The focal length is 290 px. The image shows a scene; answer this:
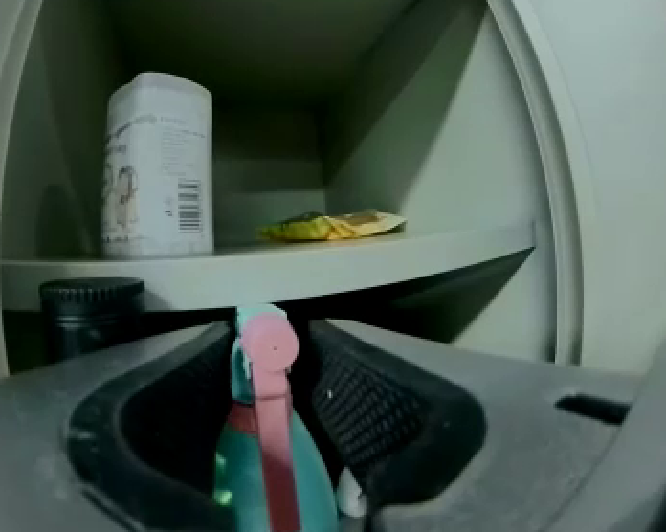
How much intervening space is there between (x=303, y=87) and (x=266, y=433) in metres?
0.45

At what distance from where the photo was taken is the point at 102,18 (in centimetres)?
13.9

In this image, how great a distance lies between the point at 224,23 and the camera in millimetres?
216

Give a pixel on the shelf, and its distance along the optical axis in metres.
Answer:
[282,266], 0.117 metres

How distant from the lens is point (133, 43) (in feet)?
0.68

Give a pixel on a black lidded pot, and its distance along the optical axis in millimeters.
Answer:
(88, 312), 66 millimeters

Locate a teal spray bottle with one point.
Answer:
(278, 508)

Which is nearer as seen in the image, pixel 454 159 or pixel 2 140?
pixel 2 140

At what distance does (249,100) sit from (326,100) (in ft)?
0.44

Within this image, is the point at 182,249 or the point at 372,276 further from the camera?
the point at 372,276

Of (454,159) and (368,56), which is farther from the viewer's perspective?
(368,56)

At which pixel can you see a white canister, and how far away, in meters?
(157,165), 0.095 meters

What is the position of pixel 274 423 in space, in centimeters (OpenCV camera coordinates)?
(-1.6, 5.1, 9.1)

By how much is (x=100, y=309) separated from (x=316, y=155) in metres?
0.48

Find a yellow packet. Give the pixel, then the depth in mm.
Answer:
[332, 228], 288 mm

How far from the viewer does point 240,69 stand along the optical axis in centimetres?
31.3

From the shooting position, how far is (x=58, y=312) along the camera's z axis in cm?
6.2

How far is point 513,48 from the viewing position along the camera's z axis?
0.14 meters

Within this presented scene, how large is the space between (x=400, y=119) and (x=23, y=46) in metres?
0.33

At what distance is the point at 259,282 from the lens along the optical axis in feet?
0.37

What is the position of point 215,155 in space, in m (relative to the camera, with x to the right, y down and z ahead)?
(-0.189, -0.175, 0.418)

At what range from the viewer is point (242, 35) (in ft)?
0.79
